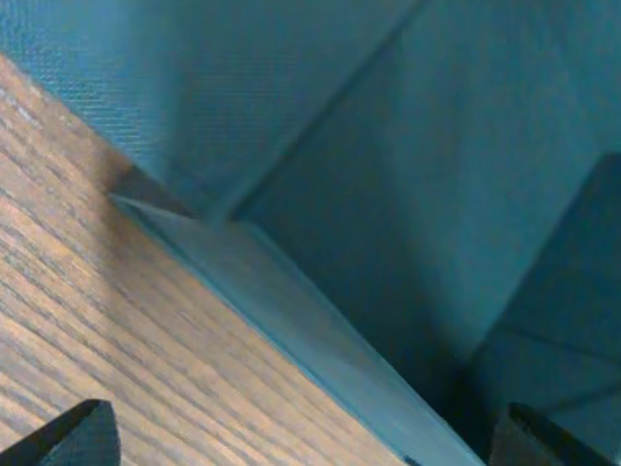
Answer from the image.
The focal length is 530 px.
| Euclidean the surface at (95,197)–the surface at (513,393) | 19 cm |
| the surface at (95,197) or the surface at (513,393) in front | the surface at (95,197) |
| the surface at (577,407) camera distance | 20 cm |
| depth reading for the surface at (376,218) | 21 cm |
| closer to viewer the surface at (330,414) vs the surface at (522,183) | the surface at (330,414) |
| the surface at (361,244) depth from viewpoint | 21 cm |
